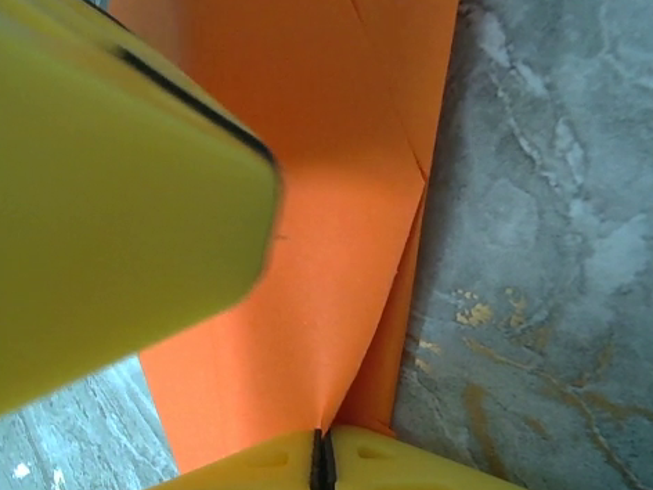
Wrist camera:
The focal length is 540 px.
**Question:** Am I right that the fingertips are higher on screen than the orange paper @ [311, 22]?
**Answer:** no

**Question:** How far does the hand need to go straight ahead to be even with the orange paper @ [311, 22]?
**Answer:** 2 cm

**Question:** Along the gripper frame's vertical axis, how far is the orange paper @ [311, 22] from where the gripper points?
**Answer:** 7 cm up

